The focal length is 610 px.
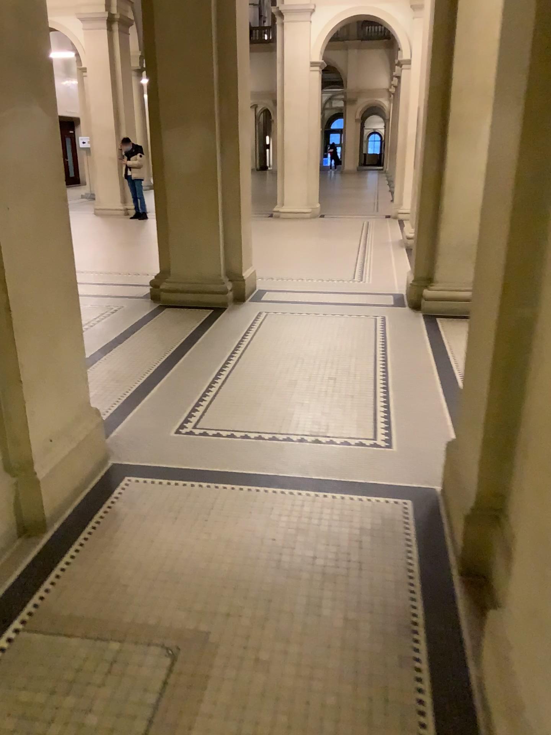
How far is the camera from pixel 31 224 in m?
2.32

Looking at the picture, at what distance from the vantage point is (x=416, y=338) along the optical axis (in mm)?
4980

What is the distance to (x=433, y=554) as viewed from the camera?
238 cm

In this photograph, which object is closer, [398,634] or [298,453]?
[398,634]

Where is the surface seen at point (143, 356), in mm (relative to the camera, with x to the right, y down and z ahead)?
(-987, -26, 4594)

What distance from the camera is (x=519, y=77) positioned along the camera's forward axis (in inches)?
70.1

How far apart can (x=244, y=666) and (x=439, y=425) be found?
6.56ft

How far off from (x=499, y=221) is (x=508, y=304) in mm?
268

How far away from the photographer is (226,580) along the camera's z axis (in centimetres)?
224

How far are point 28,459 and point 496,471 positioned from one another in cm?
179

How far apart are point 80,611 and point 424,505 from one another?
4.86 feet

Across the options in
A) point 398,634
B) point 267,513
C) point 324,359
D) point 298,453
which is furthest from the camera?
point 324,359

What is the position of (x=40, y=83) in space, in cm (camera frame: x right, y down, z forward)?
(-89, -105, 232)

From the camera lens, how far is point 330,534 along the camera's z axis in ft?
8.22

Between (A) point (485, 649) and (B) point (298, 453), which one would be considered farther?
(B) point (298, 453)

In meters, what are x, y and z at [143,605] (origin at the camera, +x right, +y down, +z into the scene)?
(-0.46, 0.86, 2.12)

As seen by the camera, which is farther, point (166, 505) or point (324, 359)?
point (324, 359)

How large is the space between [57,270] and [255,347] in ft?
7.86

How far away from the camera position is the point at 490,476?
2.14m

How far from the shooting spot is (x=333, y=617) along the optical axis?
2.06 meters

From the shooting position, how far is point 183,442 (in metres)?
3.32

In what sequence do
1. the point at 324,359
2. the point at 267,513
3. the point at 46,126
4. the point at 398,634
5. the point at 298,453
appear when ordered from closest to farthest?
the point at 398,634 < the point at 46,126 < the point at 267,513 < the point at 298,453 < the point at 324,359

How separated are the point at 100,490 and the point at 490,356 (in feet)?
6.03
